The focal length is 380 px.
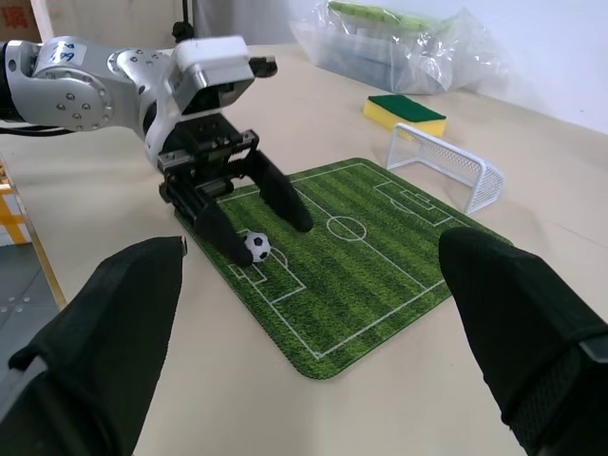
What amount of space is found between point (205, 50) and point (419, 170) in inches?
11.81

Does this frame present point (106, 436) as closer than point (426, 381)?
Yes

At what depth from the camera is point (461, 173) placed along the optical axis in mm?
428

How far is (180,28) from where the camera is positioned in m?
1.22

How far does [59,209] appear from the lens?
30.8cm

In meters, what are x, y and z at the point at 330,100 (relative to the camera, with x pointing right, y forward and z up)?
(0.053, 0.629, 0.213)

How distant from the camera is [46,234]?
0.28 meters

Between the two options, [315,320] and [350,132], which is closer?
[315,320]

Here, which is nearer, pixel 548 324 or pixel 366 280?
pixel 548 324

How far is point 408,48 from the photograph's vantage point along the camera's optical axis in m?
0.67

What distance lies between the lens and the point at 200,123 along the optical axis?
258 mm

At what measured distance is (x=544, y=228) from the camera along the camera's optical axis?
14.17 inches

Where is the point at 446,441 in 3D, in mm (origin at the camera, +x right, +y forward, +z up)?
(74, 183, -107)

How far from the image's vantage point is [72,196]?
32.5 centimetres

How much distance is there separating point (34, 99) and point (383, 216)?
295mm

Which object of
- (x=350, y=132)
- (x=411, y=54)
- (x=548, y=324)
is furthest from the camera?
(x=411, y=54)

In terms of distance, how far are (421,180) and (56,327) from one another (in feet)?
1.33

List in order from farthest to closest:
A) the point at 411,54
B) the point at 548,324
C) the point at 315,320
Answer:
the point at 411,54, the point at 315,320, the point at 548,324

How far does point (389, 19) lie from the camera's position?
689mm

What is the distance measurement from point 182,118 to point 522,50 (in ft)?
2.41

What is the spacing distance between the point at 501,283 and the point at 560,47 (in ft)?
2.64

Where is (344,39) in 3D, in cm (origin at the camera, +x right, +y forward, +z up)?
(9.3, 75.9, 38.3)

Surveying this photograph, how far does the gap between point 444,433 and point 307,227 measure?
15.4cm
